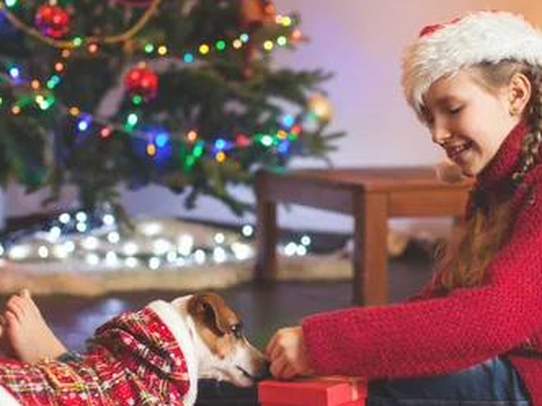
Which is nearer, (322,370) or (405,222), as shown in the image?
(322,370)

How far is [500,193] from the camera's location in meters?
2.44

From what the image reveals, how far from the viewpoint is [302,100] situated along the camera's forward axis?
5.50 m

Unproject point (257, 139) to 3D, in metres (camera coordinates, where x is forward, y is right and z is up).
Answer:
(5.36, -0.06, 0.26)

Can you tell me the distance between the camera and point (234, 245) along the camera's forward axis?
5513 millimetres

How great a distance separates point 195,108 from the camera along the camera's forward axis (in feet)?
18.7

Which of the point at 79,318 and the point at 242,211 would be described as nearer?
the point at 79,318

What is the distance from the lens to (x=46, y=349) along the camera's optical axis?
248cm

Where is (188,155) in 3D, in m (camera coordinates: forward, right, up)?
(5.34, -0.33, 0.19)

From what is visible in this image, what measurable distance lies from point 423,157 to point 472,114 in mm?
3635

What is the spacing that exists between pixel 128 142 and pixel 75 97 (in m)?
0.29

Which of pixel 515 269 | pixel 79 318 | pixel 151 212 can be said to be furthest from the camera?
pixel 151 212

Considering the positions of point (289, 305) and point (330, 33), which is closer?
point (289, 305)

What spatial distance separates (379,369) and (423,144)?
3.81 m

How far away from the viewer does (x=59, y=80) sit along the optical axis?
17.7 feet

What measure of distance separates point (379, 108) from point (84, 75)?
1430 mm

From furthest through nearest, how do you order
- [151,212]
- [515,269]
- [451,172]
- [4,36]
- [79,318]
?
[151,212] > [4,36] > [79,318] > [451,172] > [515,269]

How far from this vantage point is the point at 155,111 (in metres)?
5.49

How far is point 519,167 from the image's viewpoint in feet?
7.76

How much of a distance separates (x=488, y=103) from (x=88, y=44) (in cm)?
312

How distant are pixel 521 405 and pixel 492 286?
0.28 m

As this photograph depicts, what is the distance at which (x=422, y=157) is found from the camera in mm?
5983

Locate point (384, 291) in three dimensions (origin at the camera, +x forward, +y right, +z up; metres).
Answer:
(4.12, 0.36, -0.28)
